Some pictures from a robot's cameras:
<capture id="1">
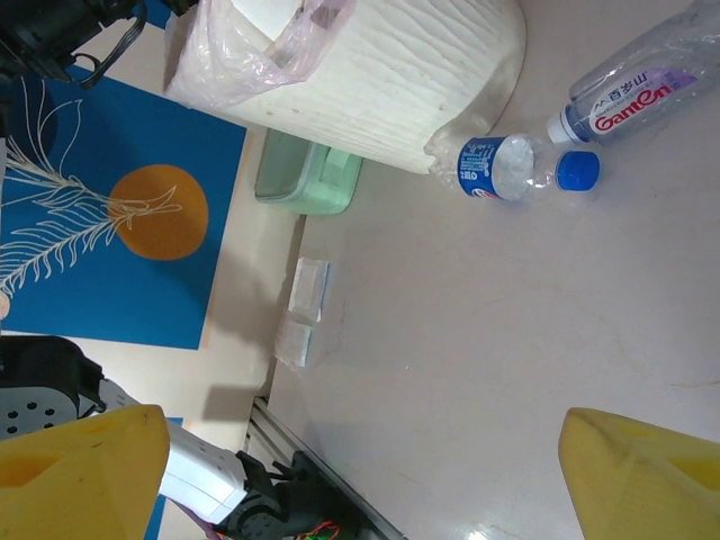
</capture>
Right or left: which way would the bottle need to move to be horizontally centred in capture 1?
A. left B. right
A
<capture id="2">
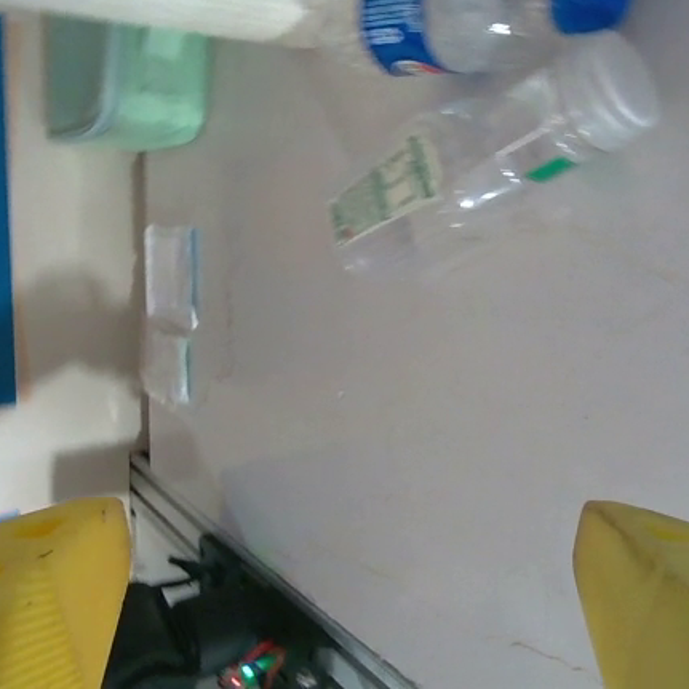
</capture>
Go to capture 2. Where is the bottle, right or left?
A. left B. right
B
